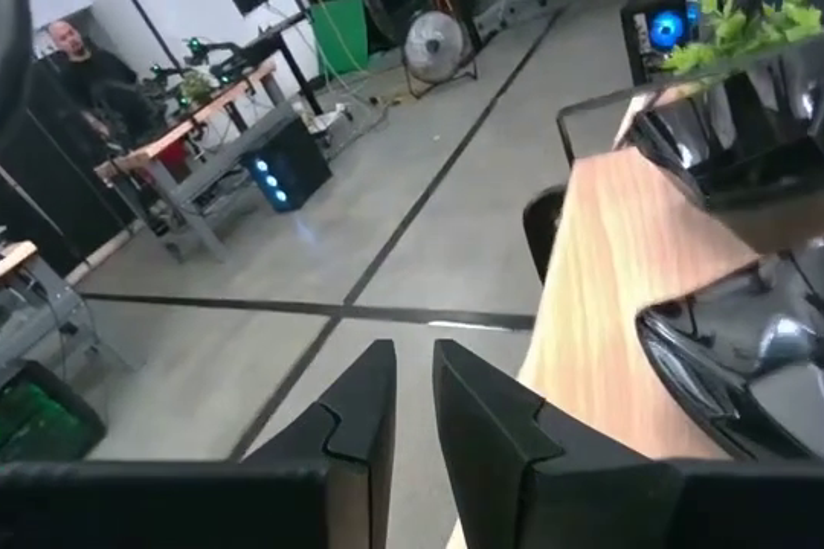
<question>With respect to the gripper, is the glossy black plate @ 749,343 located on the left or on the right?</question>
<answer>Right.</answer>
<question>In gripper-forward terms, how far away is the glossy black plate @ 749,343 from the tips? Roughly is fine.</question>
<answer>0.02 m more.</answer>
